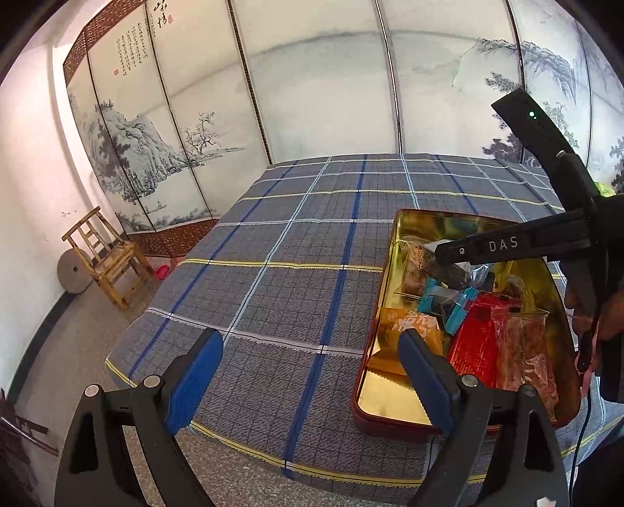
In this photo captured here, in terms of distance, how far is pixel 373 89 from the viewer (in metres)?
0.61

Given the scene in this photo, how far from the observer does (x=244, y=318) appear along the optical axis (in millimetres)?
251

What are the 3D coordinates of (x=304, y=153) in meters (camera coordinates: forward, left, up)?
(0.829, 0.025, 0.420)

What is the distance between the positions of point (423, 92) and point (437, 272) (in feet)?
2.34

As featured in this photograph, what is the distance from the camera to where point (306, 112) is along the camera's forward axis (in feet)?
2.36

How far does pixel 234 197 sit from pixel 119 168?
0.87 metres

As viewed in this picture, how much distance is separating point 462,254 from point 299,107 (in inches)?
31.14

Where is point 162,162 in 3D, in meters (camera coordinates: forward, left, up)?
(1.036, 0.805, 0.562)

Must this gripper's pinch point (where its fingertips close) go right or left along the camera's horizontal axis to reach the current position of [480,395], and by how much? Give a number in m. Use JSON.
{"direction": "right", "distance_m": 0.057}

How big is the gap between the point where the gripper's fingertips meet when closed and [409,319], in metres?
0.09

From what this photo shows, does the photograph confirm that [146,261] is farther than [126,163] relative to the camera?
Yes

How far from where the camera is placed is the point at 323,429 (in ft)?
0.49

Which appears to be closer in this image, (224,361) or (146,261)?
(224,361)

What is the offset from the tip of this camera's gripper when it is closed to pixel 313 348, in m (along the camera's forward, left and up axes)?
(0.078, -0.003, -0.040)

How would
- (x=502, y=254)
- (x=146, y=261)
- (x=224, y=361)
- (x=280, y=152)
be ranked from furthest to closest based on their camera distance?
(x=146, y=261), (x=280, y=152), (x=224, y=361), (x=502, y=254)

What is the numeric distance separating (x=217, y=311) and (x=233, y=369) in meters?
0.09

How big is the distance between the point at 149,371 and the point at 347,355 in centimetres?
21.9

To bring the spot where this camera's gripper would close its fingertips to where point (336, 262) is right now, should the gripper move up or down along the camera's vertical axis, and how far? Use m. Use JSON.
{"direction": "up", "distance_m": 0.038}

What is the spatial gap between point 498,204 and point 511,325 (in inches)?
12.46

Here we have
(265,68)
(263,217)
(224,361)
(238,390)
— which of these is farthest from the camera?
(265,68)

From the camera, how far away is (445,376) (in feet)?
0.23

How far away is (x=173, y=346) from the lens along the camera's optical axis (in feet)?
0.77

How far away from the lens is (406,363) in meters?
0.10

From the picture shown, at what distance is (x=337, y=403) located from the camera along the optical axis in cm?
16.5

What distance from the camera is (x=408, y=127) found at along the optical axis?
0.67m

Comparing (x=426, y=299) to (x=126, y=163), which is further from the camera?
(x=126, y=163)

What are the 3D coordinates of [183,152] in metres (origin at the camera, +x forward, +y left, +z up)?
(0.996, 0.641, 0.571)
